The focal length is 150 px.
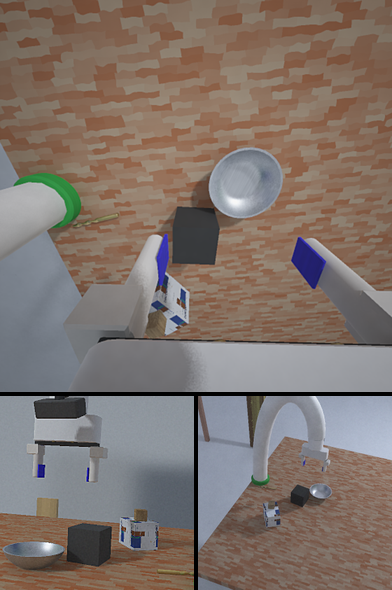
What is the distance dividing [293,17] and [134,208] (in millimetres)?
326

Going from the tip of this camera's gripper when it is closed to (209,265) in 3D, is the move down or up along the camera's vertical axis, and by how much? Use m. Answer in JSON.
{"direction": "down", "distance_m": 0.106}

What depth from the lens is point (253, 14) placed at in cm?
17.5

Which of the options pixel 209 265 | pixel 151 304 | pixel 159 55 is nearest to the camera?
pixel 159 55

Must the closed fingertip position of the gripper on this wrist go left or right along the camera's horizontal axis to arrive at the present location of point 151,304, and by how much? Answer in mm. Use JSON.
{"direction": "left", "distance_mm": 99}

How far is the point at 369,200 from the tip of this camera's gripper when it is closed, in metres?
0.32

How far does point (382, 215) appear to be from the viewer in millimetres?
274

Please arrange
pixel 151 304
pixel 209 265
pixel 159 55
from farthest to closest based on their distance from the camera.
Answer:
1. pixel 209 265
2. pixel 151 304
3. pixel 159 55

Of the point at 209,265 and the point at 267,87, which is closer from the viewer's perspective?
the point at 267,87

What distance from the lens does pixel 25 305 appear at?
1371mm

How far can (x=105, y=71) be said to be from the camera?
192 millimetres

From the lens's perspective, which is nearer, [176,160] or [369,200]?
[176,160]

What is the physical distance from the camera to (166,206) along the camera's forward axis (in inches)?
10.27

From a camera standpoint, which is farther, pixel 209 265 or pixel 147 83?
pixel 209 265

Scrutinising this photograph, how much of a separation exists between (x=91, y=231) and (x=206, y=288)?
0.26m

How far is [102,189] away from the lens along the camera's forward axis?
0.816 ft

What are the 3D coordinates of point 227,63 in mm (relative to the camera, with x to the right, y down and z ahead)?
(39, -165, 191)

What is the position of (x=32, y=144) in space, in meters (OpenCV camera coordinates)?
(-0.238, -0.075, 0.222)

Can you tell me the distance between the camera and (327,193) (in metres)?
0.26

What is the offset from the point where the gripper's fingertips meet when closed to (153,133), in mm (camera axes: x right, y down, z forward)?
(-86, -126, 112)

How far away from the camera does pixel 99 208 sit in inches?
10.26

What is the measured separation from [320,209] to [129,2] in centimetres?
39.1

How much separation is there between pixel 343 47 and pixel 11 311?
2.56 m

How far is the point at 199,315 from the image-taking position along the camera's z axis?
367 mm

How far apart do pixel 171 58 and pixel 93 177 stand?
20.0 cm

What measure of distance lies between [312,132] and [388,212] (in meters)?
0.22

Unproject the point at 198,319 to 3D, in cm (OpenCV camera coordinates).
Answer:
(0.4, 30.2, 37.2)
